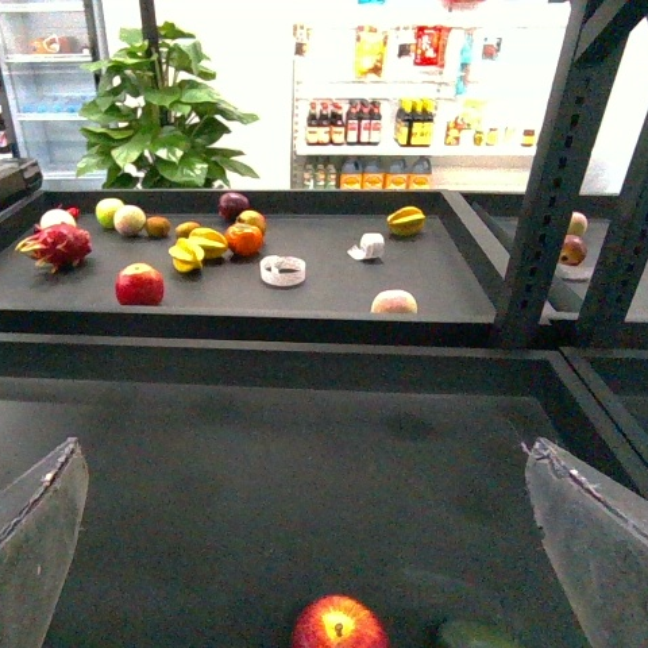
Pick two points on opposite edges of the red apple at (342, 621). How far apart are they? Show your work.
Physical span ≈ 6.9 cm
Edges: (297, 621), (378, 621)
Span in the image = 378 − 297 = 81 px
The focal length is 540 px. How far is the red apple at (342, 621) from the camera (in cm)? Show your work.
Depth = focal length × physical span / span in the image = 540 × 6.9 / 81 = 46.0 cm
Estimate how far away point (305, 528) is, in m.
0.612
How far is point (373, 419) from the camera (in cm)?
75.7
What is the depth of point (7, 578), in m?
0.073
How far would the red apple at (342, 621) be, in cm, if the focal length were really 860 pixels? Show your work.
Depth = focal length × physical span / span in the image = 860 × 6.9 / 81 = 73.3 cm
